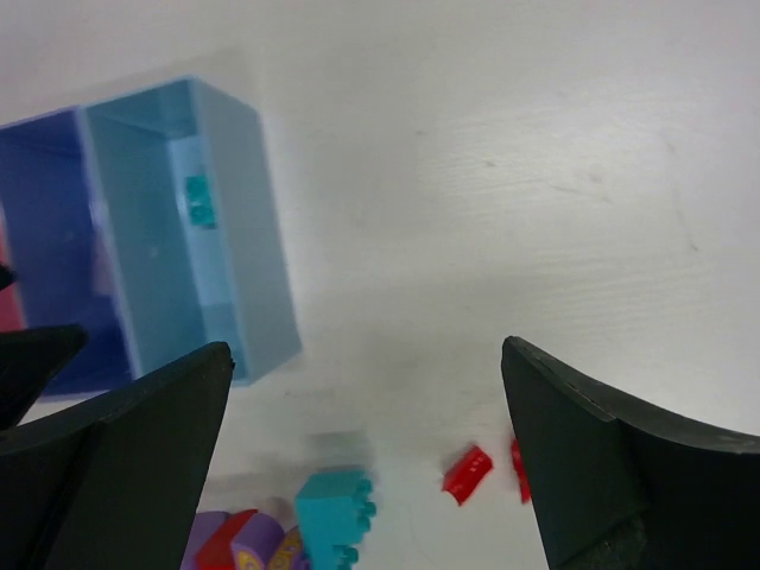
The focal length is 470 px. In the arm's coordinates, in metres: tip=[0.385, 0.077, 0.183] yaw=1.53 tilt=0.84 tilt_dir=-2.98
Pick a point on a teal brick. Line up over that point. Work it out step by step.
Teal brick: pixel (335, 513)
Going straight down, the gripper lands at: (430, 303)
Gap right in the picture ~ -0.053 m
Gap up in the picture ~ -0.124 m
Picture right, in the arm's axes = (cos(yaw), sin(yaw)) = (cos(1.53), sin(1.53)) = (0.041, 0.999)
Picture up, in the arm's axes = (-sin(yaw), cos(yaw)) = (-0.999, 0.041)
Move = gap right * picture right + gap up * picture up = -0.053 * (0.041, 0.999) + (-0.124) * (-0.999, 0.041) = (0.122, -0.058) m
Goal = tip + move = (0.385, 0.077) + (0.122, -0.058) = (0.507, 0.019) m
Length of the move = sqrt(0.122**2 + (-0.058)**2) = 0.135 m
Lined up already (within 0.02 m)? 0.135 >= 0.02, so no
